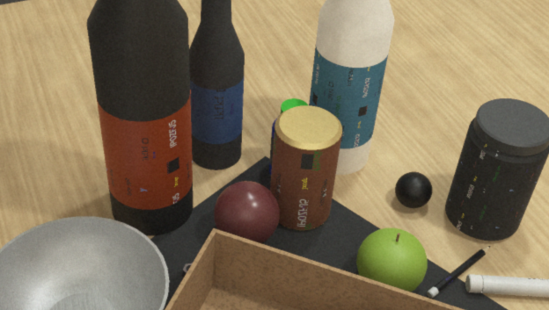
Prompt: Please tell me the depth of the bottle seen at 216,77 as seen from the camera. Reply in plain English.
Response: Close to 77.0 cm.

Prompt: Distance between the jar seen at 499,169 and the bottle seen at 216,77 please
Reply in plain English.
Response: The distance is about 29.2 cm.

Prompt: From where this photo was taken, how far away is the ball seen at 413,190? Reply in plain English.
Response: It's roughly 80.3 cm from the lens.

